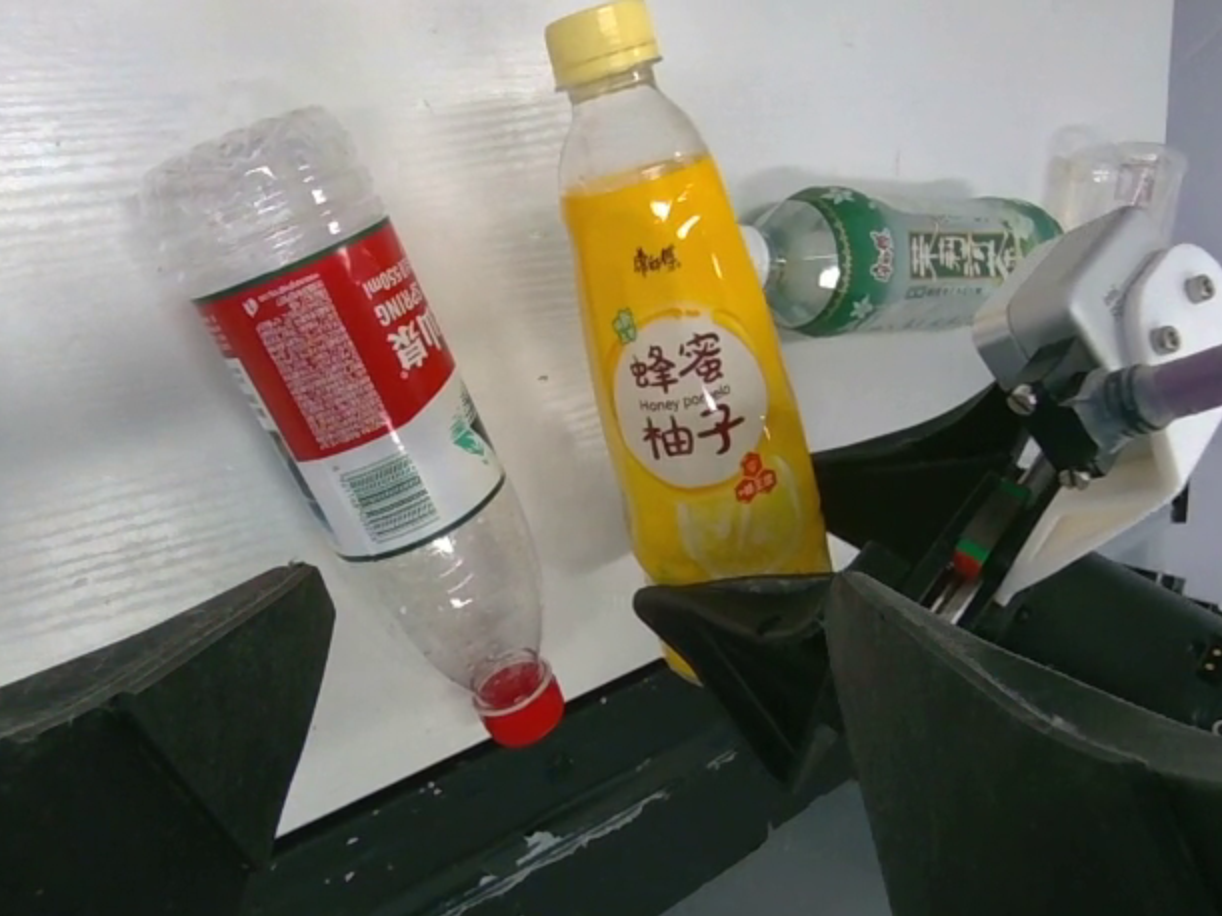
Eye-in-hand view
If this photo were mirrored left to right, would the bottle at (263,209) end up on the right half?
yes
If you index the photo as a matrix with rows counted from the top, does the yellow cap at (599,41) sit in a later row than the bottle at (263,209)?
no
Scanning the photo from its right edge to its left, does the centre come before or after the bottle at (263,209)?
before
